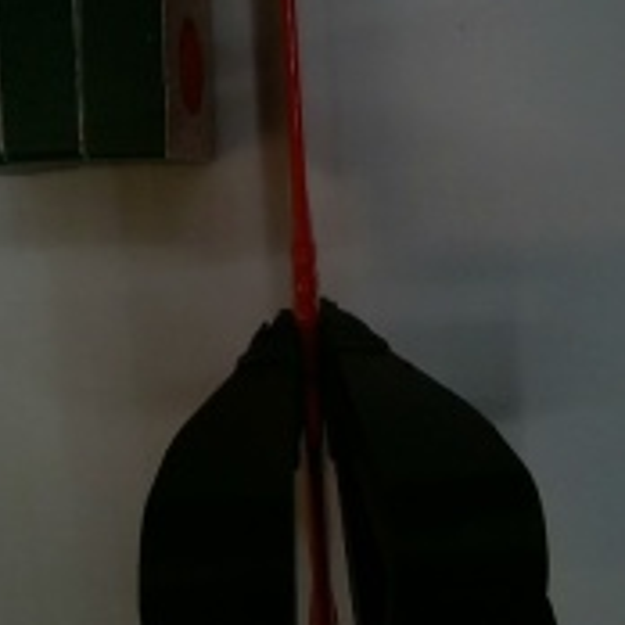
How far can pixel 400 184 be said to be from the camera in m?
0.156

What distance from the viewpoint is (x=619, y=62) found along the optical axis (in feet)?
0.476

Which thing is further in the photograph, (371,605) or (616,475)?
(616,475)

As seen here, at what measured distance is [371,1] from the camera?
0.150m

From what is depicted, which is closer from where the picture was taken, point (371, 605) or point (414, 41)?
point (371, 605)

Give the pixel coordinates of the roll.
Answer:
(66, 62)

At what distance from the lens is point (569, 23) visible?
14.5 cm

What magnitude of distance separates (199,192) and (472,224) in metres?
0.077

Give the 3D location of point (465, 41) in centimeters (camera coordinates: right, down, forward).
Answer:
(4.1, -5.4, 14.9)

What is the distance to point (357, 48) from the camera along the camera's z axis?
15.2 cm

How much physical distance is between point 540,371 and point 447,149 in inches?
2.08

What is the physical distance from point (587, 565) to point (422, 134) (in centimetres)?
10.2

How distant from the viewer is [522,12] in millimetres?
146

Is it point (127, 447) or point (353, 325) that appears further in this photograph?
point (127, 447)

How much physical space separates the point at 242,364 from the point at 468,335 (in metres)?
0.077

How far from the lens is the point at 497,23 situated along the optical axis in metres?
0.148

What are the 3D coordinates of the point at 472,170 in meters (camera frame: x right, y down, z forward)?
(0.043, -0.029, 0.153)

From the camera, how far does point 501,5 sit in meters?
0.147
